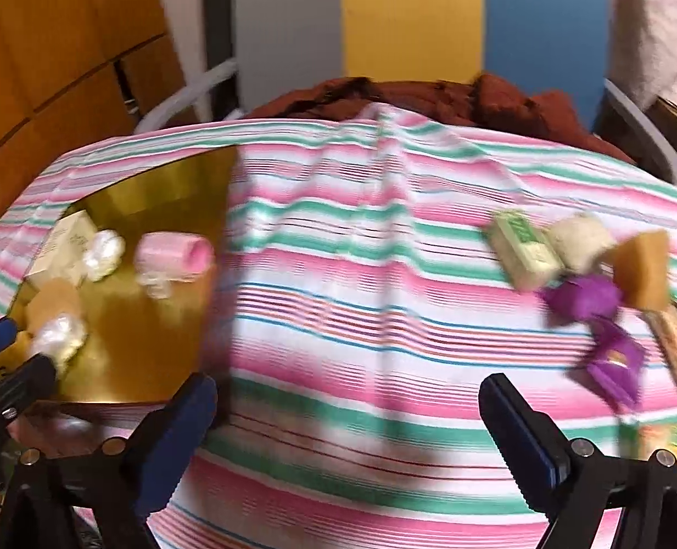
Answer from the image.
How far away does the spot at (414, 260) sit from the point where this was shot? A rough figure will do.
11in, roughly.
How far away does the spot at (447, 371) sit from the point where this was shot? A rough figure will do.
8in, roughly.
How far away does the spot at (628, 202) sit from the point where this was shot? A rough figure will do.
11in, roughly.
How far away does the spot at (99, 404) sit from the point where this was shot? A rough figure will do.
6in, roughly.
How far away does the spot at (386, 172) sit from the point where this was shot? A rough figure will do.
13in, roughly.
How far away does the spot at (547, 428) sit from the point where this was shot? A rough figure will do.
3in, roughly.
